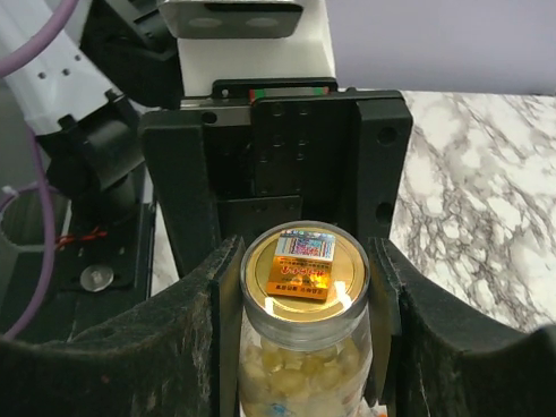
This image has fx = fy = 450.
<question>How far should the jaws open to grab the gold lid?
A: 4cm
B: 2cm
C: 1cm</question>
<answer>A</answer>
